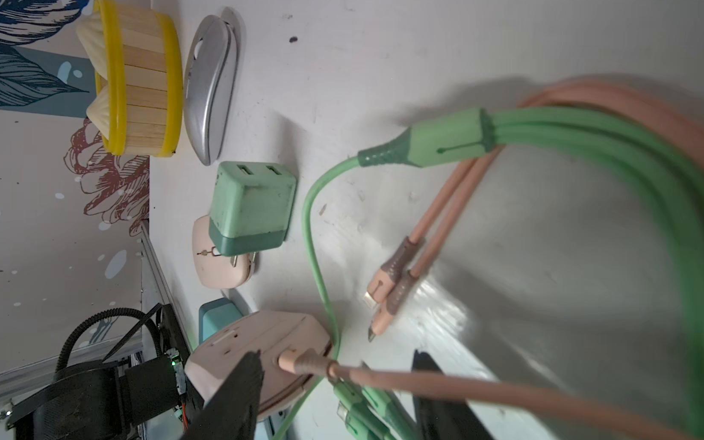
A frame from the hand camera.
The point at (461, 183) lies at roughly 100 mm from the camera.
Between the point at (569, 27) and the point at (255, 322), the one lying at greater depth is the point at (255, 322).
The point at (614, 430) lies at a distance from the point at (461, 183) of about 71 mm.
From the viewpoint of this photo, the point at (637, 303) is 76 mm away.
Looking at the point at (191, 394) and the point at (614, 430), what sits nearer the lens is the point at (614, 430).
